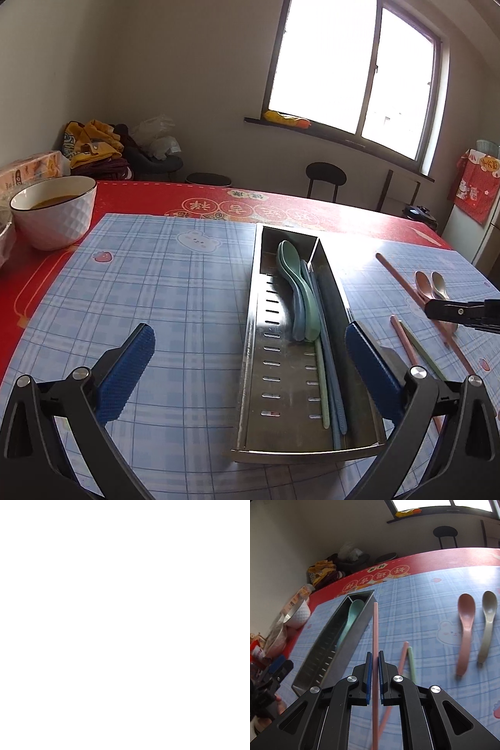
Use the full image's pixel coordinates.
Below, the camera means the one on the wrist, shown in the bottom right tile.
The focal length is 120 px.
Input: Give me the depth of the pink spoon at (465, 623). Give it in cm. Answer in a sentence.
Output: The distance from the camera to the pink spoon at (465, 623) is 14.9cm.
Input: Seen from the camera, which is farther off, the green chopstick at (411, 663) or the pink chopstick at (375, 627)? Answer in a sentence.
Output: Of the two, the green chopstick at (411, 663) and the pink chopstick at (375, 627), the farther is the green chopstick.
Input: Camera distance of the surface at (363, 537)? Give it in cm. Answer in a sentence.
Output: The distance between the lens and the surface at (363, 537) is 96.4cm.
Input: Which is nearer to the camera, would you say: the surface at (368, 729) or the steel utensil tray at (323, 659)? Answer in a sentence.
Output: Of the steel utensil tray at (323, 659) and the surface at (368, 729), the one nearer the lens is the surface at (368, 729).
Input: closer one? the surface at (388, 727) / the surface at (416, 591)
Answer in a sentence.
Output: Checking the surface at (388, 727) against the surface at (416, 591), the one with less depth is the surface at (388, 727).
Input: Is the surface at (400, 573) out past 18cm from the camera? Yes or no?
Output: Yes
